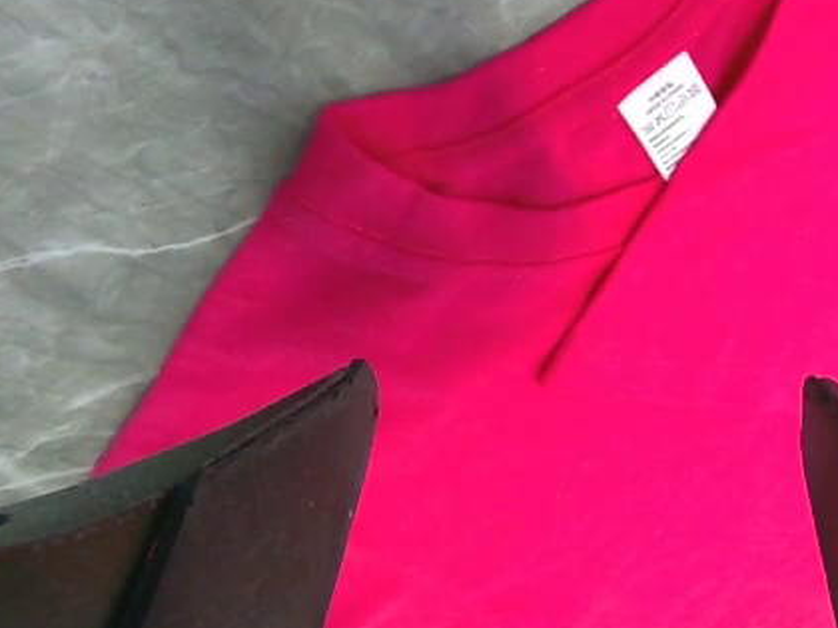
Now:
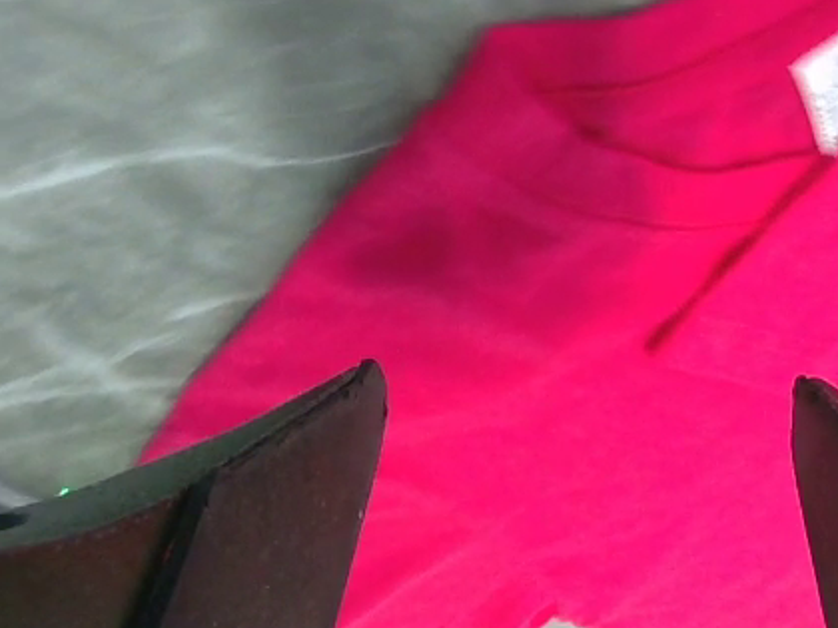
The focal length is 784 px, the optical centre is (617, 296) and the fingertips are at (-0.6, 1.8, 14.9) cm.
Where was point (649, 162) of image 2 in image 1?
[500, 206]
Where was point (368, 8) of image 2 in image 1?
[213, 103]
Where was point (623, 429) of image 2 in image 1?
[532, 459]
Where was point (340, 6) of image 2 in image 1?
[186, 104]
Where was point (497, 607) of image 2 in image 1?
out of view
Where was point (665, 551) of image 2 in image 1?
[603, 574]
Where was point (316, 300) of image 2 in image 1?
[206, 373]
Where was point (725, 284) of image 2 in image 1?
[598, 308]
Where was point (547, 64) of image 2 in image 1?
[386, 132]
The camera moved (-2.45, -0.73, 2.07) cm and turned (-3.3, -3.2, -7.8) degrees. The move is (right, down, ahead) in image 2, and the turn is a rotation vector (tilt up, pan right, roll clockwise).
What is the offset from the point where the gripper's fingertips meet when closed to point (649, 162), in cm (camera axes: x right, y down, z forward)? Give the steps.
Match in image 1: (500, 206)
Lens distortion: small
Corrected for the turn = (500, 206) rotated by (3.3, 3.2, 7.8) degrees = (560, 149)
Shift in x = 560 - 649 = -89 px
Pixels from centre = 560 - 617 = -57 px
Depth = (focal length · move right - pixels from centre · move ahead) / shift = (784 · (-2.45) - (-57) · 2.07) / (-89) = (-1920.8 - (-117.99)) / (-89) = -1802.81 / (-89) = 20.3 cm
Right of the camera = (x - centre x) · depth / focal length = (649 - 617) · 20.3 / 784 = 0.8 cm
Down from the camera = (y - centre y) · depth / focal length = (162 - 296) · 20.3 / 784 = -3.5 cm
Offset = (right, down, depth) - fingertips = (0.8, -3.5, 20.3) - (-0.6, 1.8, 14.9) = (1.4, -5.3, 5.4) cm
Between the fingers? no
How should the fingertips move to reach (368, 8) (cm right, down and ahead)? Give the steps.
Match in image 1: (213, 103)
Lens distortion: small
Corrected for the turn = (213, 103) rotated by (3.3, 3.2, 7.8) degrees = (293, 10)
Shift in x = 293 - 368 = -75 px
Pixels from centre = 293 - 617 = -324 px
Depth = (focal length · move right - pixels from centre · move ahead) / shift = (784 · (-2.45) - (-324) · 2.07) / (-75) = (-1920.8 - (-670.68)) / (-75) = -1250.12 / (-75) = 16.7 cm
Right of the camera = (x - centre x) · depth / focal length = (368 - 617) · 16.7 / 784 = -5.3 cm
Down from the camera = (y - centre y) · depth / focal length = (8 - 296) · 16.7 / 784 = -6.1 cm
Offset = (right, down, depth) - fingertips = (-5.3, -6.1, 16.7) - (-0.6, 1.8, 14.9) = (-4.7, -7.9, 1.8) cm
Between the fingers? no
